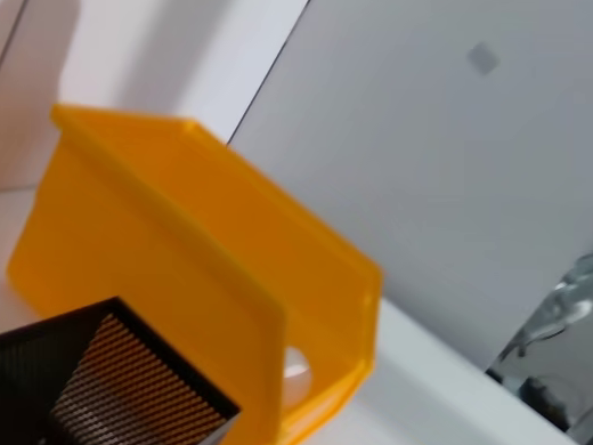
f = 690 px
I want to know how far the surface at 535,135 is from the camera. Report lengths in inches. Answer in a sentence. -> Looking through the camera, the surface at 535,135 is about 29.0 in away.
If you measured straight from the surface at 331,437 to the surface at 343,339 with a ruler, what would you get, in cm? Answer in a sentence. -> The estimated distance from the surface at 343,339 to the surface at 331,437 is 7.4 cm.
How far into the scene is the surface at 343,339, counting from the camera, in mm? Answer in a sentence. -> Along the camera's viewing axis, the surface at 343,339 is 468 mm out.
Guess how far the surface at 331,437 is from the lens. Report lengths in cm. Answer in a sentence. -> The surface at 331,437 is at a depth of 48.6 cm.
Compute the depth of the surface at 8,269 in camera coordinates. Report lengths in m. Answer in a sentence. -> The estimated depth of the surface at 8,269 from the camera is 0.429 m.
